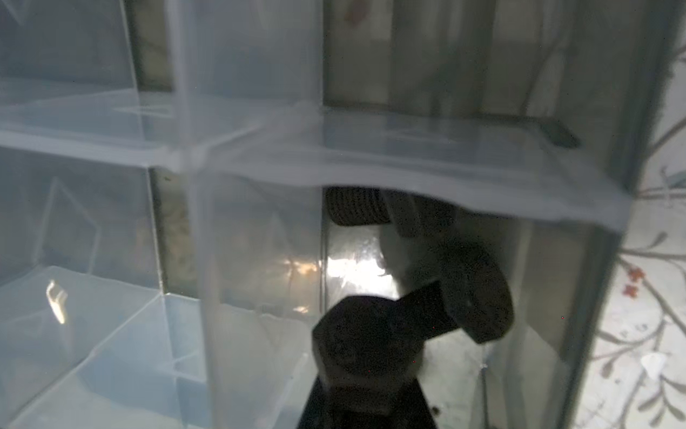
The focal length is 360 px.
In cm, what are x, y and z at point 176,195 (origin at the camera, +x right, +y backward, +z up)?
(-5.9, -13.6, 0.7)

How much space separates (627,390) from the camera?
0.113 metres

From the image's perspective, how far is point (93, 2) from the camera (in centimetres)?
11.7

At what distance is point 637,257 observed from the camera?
0.319ft

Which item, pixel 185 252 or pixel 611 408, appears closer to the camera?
pixel 611 408

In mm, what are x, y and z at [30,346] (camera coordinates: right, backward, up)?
(-81, -106, -31)

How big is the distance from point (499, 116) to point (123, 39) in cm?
11.7

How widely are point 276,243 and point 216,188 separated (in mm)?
30

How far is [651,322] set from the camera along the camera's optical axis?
103 mm

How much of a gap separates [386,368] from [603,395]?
86mm

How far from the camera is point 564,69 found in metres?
0.085

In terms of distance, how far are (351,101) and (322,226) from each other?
0.040m

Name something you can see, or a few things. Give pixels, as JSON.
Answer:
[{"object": "black screw", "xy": [362, 349]}, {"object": "containers", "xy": [429, 170]}]

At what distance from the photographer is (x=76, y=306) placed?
0.116 metres

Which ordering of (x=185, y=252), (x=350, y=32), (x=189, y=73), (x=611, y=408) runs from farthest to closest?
(x=185, y=252), (x=611, y=408), (x=350, y=32), (x=189, y=73)

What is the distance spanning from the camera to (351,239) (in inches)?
4.77

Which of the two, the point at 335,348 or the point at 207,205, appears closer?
the point at 207,205

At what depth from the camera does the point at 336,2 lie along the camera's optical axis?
0.095 m
